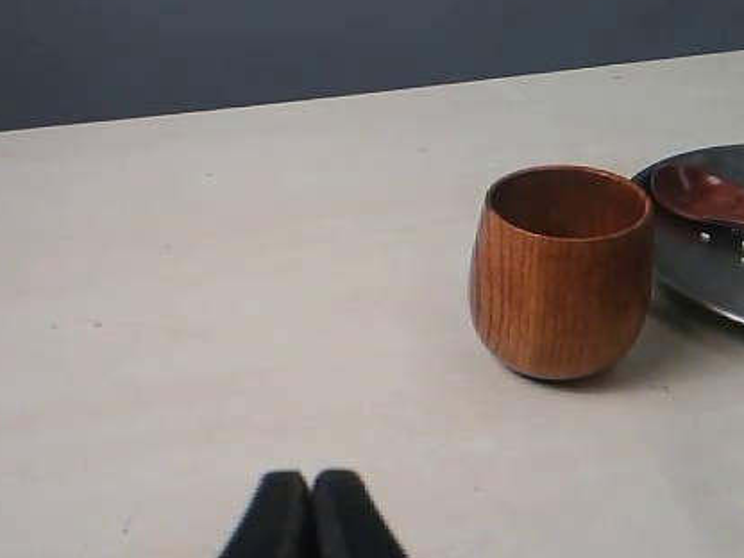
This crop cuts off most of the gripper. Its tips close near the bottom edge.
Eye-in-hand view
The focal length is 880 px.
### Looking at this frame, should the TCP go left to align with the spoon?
no

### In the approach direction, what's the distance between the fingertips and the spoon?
around 37.4 centimeters

